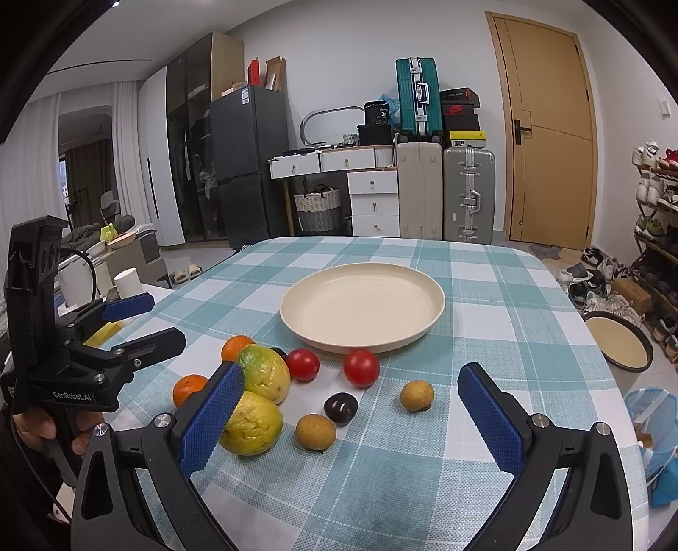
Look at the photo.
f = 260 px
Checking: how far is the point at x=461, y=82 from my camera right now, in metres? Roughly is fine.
1.6 m
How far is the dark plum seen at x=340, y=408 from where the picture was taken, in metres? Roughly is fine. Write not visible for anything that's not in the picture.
0.2 m
